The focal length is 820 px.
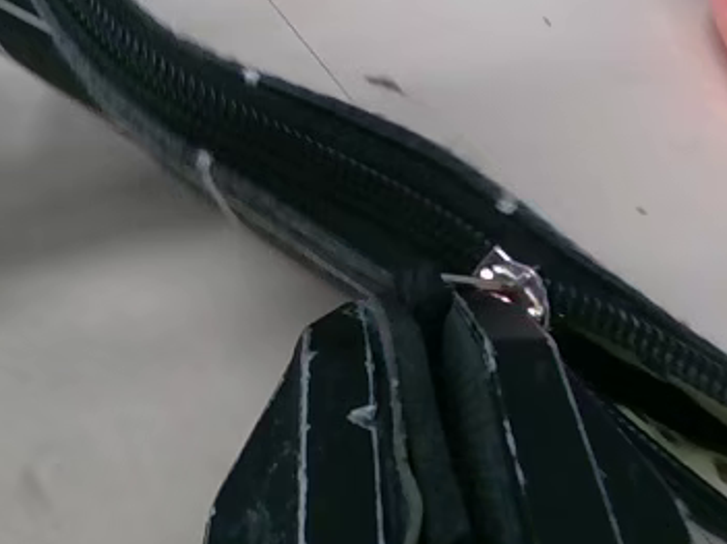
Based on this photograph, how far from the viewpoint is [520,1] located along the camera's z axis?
12.51 inches

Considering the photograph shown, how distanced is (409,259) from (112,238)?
12.5 centimetres

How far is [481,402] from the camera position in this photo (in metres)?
0.070

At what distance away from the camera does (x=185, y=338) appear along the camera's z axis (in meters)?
0.197

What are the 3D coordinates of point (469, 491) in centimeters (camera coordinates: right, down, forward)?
(0.8, 1.7, 6.6)

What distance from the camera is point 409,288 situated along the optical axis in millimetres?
92

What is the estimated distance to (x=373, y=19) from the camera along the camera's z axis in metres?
0.292

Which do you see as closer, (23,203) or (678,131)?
(23,203)

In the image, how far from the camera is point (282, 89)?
0.104 meters

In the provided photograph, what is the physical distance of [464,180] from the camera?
10.3 cm

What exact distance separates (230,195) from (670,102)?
0.768ft

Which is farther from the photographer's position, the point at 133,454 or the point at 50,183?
the point at 50,183

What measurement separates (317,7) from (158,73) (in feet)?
0.661

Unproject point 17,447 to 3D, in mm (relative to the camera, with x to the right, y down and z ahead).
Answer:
(-75, 38, 173)

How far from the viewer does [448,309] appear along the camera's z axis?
0.090m

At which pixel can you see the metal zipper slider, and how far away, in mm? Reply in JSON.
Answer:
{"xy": [506, 290], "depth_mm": 96}

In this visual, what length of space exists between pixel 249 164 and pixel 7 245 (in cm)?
12.4

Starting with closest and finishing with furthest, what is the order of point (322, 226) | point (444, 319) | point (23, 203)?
point (444, 319), point (322, 226), point (23, 203)
